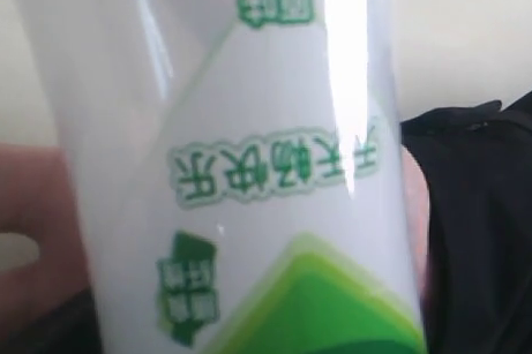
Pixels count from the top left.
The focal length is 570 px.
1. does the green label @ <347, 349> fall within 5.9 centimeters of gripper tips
Yep
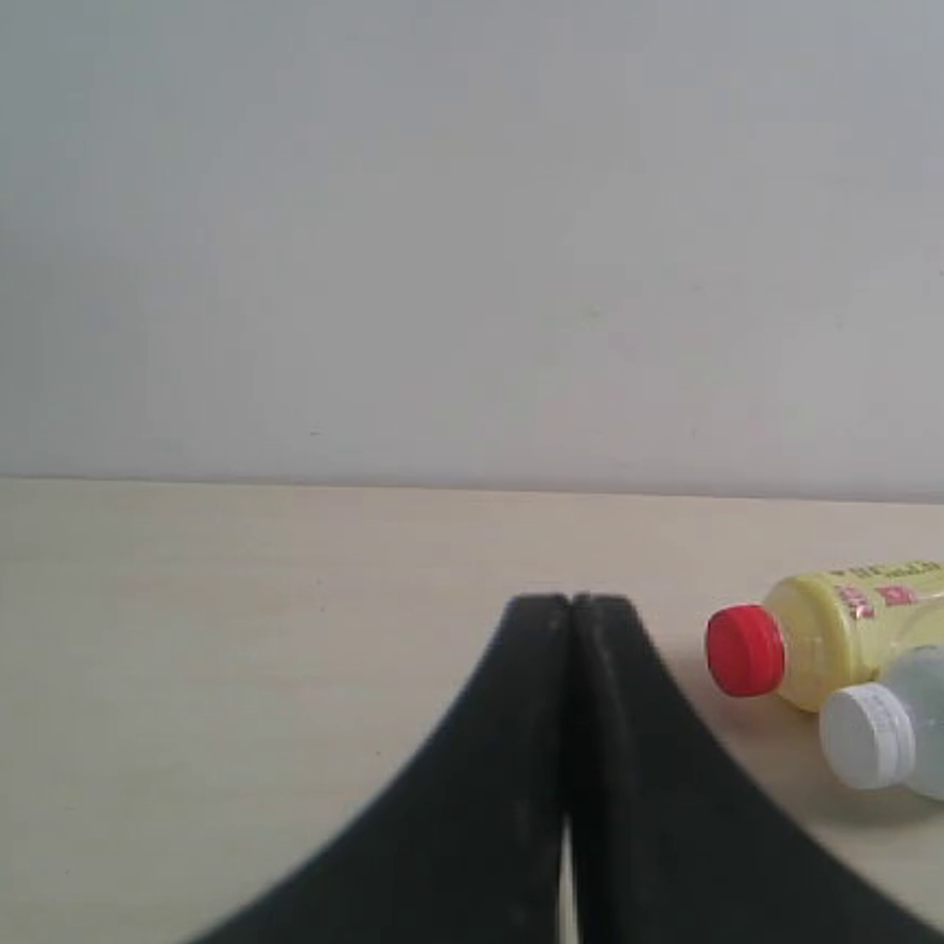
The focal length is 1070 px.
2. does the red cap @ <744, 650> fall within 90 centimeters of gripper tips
Yep
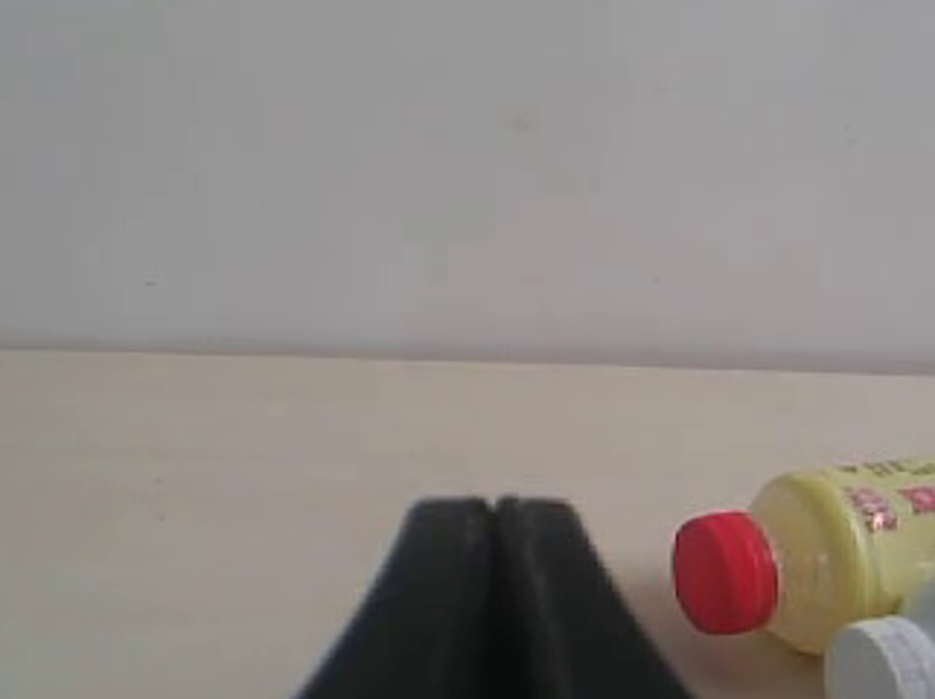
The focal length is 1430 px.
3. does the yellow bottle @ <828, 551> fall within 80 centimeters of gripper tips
Yep
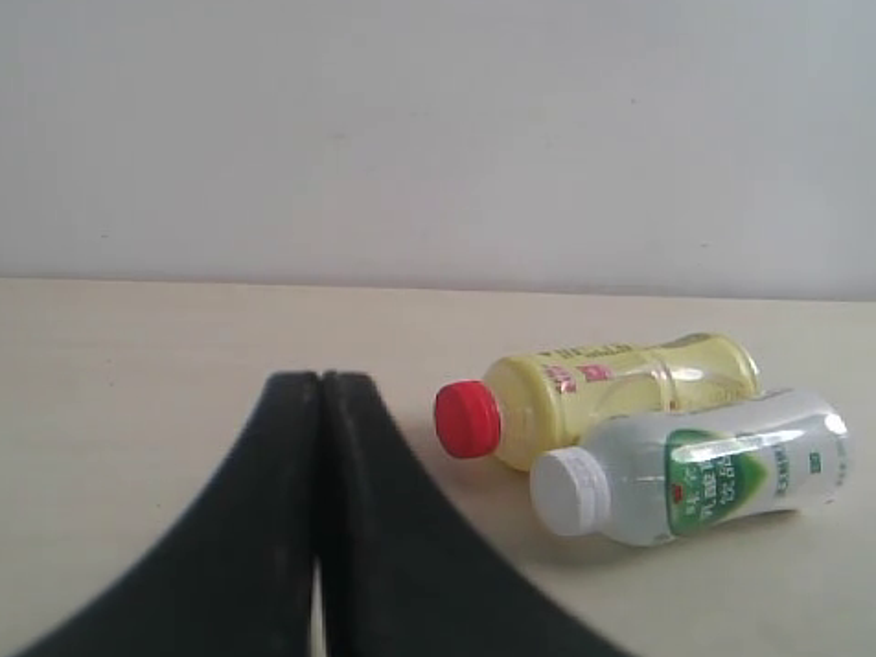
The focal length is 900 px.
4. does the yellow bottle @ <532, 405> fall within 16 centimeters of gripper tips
Nope
